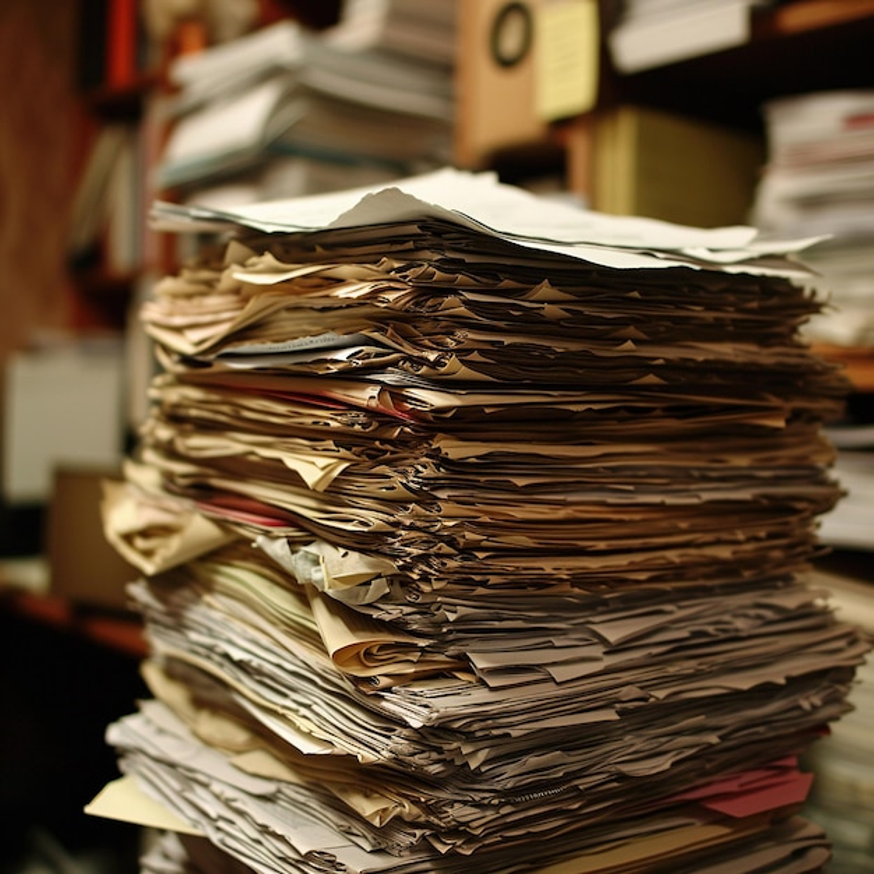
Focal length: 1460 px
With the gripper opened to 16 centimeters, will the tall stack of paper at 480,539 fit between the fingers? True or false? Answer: False
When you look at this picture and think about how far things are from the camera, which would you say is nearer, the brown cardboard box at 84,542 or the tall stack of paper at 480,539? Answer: The tall stack of paper
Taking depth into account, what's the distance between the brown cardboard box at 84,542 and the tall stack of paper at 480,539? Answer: Approx. 84.8 centimeters
